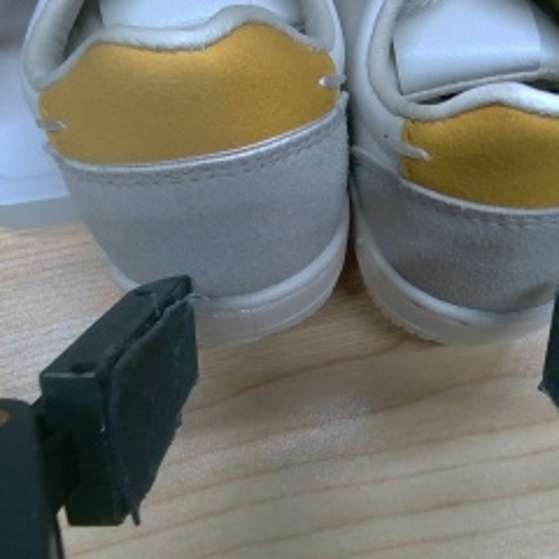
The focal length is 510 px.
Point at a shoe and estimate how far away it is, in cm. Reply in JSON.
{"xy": [185, 94], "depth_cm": 6.6}
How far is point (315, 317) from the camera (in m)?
0.145
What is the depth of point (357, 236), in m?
0.106
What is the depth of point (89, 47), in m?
0.065
